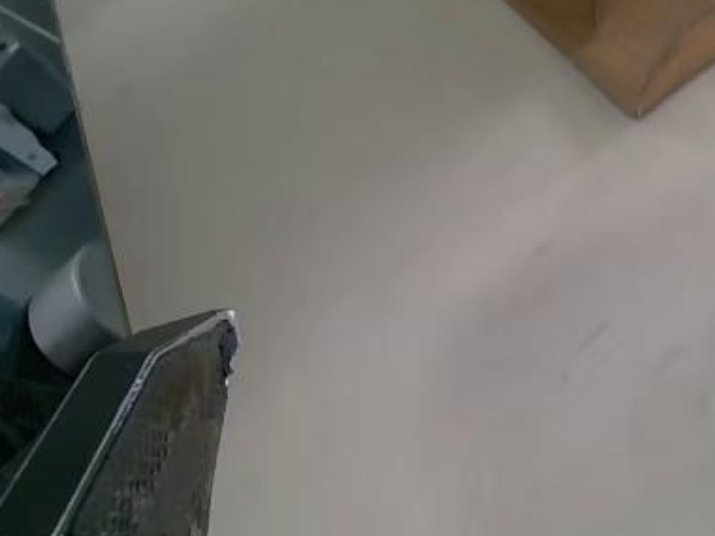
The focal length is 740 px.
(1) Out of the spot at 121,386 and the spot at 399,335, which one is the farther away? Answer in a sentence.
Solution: I think the spot at 399,335.
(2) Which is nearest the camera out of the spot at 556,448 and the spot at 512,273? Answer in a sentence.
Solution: That would be the spot at 556,448.
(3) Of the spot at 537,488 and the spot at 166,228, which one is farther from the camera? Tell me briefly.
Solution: The spot at 166,228, by depth.
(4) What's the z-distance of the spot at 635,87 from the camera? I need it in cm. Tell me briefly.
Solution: Close to 16.7 centimeters.
